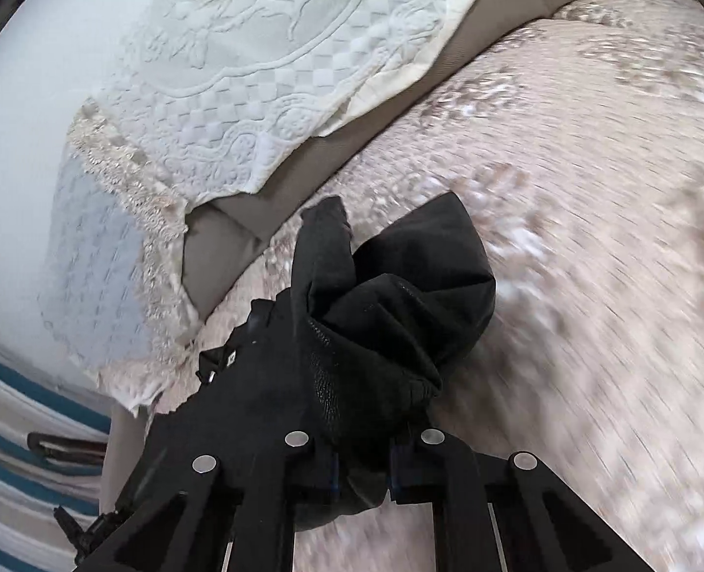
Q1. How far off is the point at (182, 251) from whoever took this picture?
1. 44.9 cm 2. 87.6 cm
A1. 1

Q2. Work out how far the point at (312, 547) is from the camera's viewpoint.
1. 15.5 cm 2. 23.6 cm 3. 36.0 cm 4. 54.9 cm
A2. 1

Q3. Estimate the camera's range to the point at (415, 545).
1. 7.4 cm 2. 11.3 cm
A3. 2

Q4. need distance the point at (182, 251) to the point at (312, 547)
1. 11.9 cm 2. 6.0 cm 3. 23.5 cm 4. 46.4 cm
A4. 4

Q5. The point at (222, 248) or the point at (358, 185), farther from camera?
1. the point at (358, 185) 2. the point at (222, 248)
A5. 2

